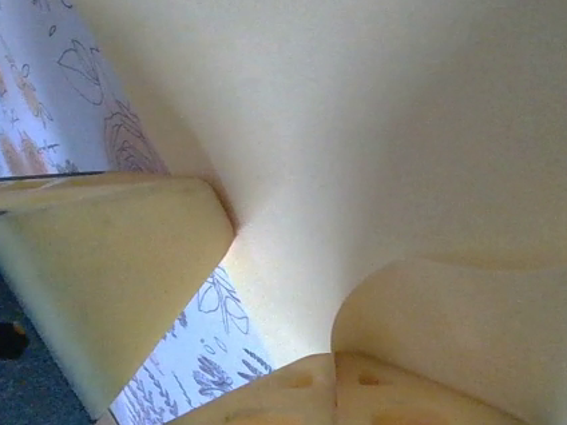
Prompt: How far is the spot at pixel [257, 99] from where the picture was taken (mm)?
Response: 83 mm

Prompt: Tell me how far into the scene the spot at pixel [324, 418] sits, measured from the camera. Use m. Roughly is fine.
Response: 0.07 m

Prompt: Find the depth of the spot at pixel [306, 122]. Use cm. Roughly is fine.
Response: 8 cm

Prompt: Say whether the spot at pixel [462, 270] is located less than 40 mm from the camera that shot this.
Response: No

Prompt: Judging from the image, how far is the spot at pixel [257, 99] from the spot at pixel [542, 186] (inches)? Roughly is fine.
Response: 2 in

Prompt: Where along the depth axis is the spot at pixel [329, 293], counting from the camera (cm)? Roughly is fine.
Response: 9 cm

